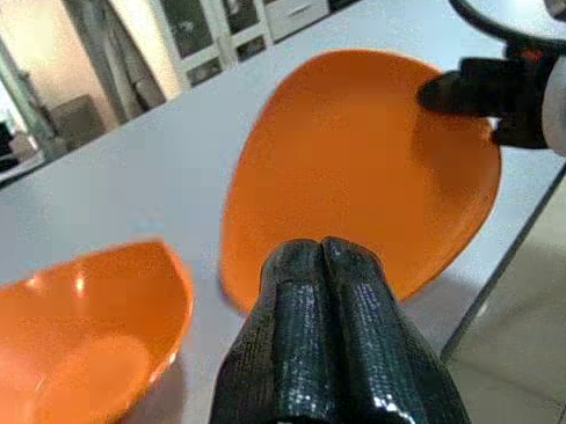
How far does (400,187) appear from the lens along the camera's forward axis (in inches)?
12.91

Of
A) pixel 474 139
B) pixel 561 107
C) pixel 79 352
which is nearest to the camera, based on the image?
pixel 561 107

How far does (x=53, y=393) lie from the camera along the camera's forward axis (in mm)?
340

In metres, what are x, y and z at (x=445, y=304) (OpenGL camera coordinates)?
(0.110, -0.062, -0.317)

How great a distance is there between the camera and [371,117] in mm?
348

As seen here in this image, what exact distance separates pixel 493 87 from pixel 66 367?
0.352 m

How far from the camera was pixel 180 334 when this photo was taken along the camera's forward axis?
0.294 metres

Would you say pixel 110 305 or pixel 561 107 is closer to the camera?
pixel 561 107

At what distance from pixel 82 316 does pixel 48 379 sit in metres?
0.053

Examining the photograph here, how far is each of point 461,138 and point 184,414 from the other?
0.816 feet

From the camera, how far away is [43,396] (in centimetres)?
33.7

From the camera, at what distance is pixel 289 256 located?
87 millimetres

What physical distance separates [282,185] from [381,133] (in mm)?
88

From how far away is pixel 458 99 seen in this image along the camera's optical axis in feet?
0.902

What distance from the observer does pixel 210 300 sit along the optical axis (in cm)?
38.6

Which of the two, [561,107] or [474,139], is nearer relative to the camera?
[561,107]

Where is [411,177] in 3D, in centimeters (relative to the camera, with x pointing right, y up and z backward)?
(8.8, 2.3, -32.4)

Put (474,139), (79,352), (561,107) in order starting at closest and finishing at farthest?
1. (561,107)
2. (474,139)
3. (79,352)

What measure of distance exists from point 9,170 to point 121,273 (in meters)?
0.625

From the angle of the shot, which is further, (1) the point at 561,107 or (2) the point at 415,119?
(2) the point at 415,119

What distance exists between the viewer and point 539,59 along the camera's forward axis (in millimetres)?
241

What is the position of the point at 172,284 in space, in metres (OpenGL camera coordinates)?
(-0.084, -0.055, -0.359)

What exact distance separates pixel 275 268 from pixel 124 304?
1.071 ft
